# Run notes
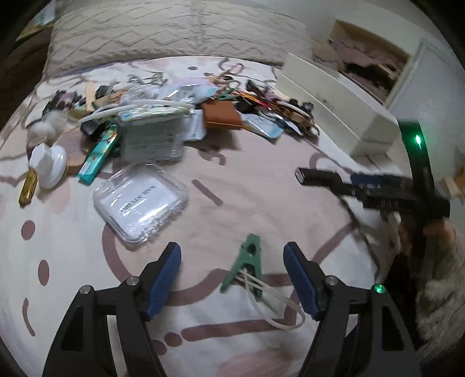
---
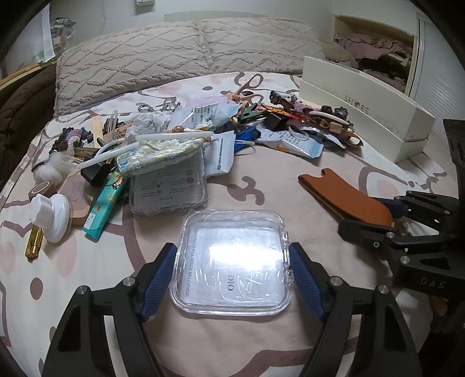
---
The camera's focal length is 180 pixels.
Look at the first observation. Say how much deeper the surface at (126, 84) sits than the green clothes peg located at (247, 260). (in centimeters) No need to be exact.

12 centimeters

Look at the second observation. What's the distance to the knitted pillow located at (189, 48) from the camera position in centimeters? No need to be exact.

50 centimeters

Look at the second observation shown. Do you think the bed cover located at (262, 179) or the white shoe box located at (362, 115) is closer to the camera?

the bed cover

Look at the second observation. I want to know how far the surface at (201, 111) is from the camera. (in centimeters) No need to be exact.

21 centimeters

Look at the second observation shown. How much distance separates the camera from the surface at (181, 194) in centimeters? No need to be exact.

15 centimeters

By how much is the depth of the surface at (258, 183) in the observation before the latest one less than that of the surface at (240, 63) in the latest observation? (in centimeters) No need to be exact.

39 centimeters

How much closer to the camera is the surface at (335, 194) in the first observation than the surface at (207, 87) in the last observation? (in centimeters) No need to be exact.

16 centimeters

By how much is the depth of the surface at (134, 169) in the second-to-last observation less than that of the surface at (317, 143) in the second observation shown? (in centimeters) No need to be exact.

5 centimeters

